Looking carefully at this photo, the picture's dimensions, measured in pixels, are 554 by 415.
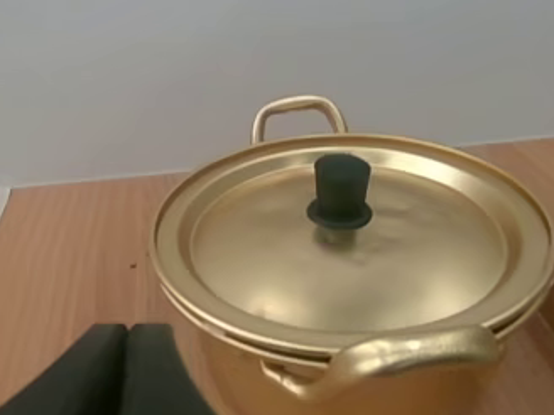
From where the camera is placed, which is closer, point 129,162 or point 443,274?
point 443,274

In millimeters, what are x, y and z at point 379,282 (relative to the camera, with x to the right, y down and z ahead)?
(38, 28, 256)

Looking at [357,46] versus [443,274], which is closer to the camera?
[443,274]

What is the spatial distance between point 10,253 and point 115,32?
16.4 cm

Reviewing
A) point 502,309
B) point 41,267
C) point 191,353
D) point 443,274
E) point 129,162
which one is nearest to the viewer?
point 502,309

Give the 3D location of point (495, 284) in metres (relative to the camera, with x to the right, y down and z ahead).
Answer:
(0.081, 0.029, 0.258)

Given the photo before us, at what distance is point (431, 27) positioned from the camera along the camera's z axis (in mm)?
466

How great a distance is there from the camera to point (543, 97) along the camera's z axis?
50.5 centimetres

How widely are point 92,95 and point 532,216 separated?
303 mm

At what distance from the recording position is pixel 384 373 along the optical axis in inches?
7.83

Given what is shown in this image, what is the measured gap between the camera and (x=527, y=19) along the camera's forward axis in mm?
472

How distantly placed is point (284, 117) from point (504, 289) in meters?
0.27

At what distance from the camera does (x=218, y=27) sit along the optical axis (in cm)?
44.4

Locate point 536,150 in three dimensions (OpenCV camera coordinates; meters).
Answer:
(0.188, -0.042, 0.504)

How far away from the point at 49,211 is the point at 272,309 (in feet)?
0.85

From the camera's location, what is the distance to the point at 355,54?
0.47m

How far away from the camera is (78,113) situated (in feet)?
1.52

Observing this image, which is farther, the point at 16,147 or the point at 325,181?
the point at 16,147

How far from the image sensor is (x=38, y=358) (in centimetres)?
32.6

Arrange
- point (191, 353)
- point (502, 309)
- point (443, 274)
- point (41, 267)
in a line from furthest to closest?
point (41, 267), point (191, 353), point (443, 274), point (502, 309)

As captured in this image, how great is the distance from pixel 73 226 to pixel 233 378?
215 mm

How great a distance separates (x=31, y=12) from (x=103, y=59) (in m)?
0.06

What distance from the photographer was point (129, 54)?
1.461 feet
